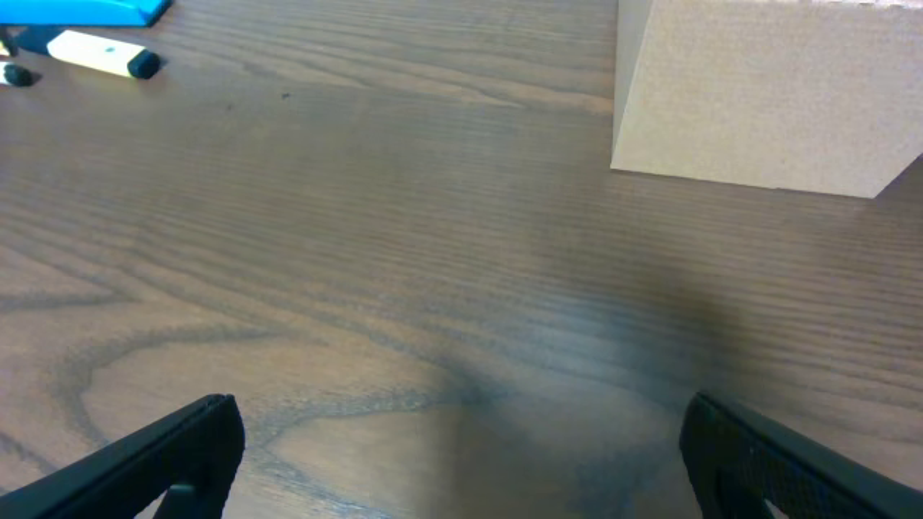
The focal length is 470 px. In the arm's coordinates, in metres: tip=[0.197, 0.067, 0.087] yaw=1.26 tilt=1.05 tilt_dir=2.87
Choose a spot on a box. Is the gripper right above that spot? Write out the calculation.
Box: pixel (770, 87)
Going straight down, the gripper lands at: (476, 500)
Offset right in the picture ≈ 0.133 m
Offset up in the picture ≈ 0.150 m
Picture right, in the arm's axes = (cos(yaw), sin(yaw)) = (cos(1.26), sin(1.26)) = (0.306, 0.952)
Picture up, in the arm's axes = (-sin(yaw), cos(yaw)) = (-0.952, 0.306)
Move = offset right · picture right + offset up · picture up = 0.133 · (0.306, 0.952) + 0.150 · (-0.952, 0.306) = (-0.102, 0.173) m
Goal = tip + move = (0.197, 0.067) + (-0.102, 0.173) = (0.095, 0.240) m
Length of the move = √((-0.102)² + 0.173²) = 0.201 m
Lined up (within 0.02 m)? 0.201 ≥ 0.02, so no
